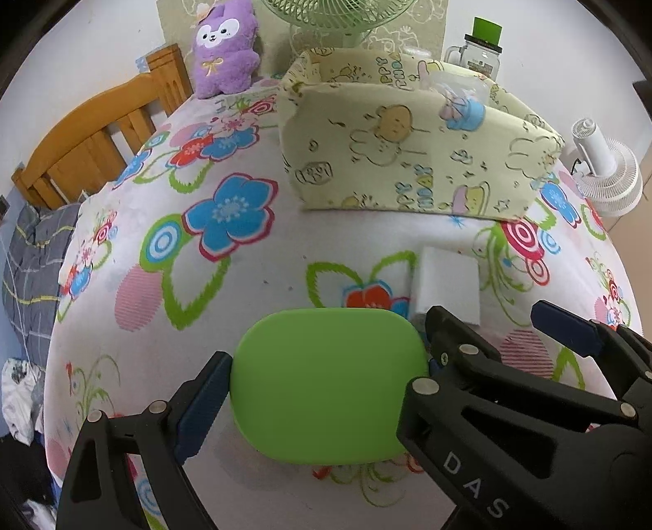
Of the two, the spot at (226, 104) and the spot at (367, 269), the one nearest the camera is the spot at (367, 269).
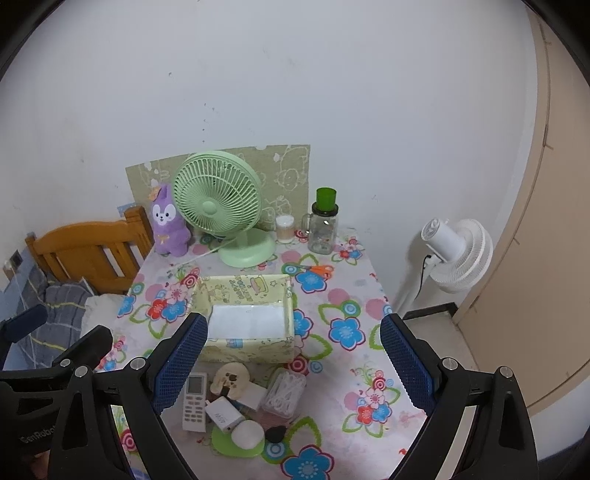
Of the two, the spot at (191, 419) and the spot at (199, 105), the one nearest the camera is the spot at (191, 419).
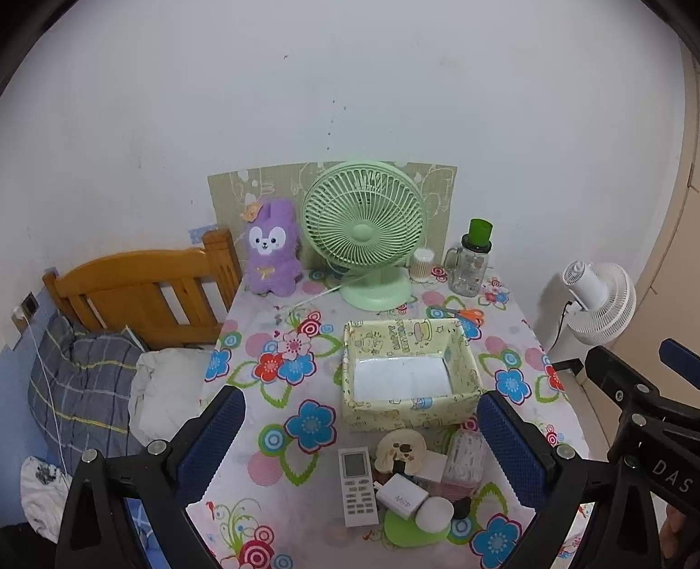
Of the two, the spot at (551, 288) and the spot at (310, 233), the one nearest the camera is the spot at (310, 233).
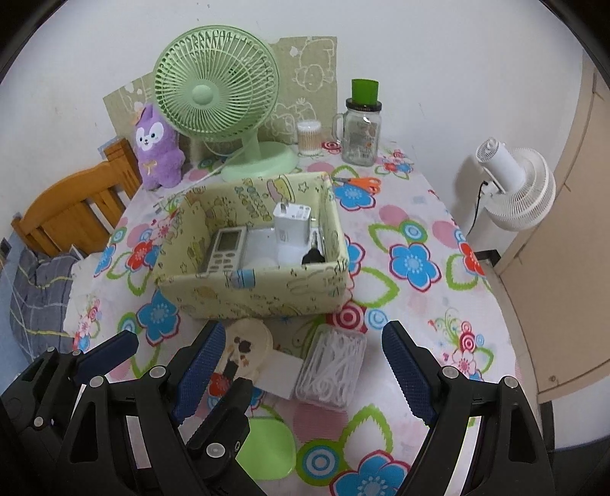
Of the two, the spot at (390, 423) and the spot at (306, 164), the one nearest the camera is the spot at (390, 423).
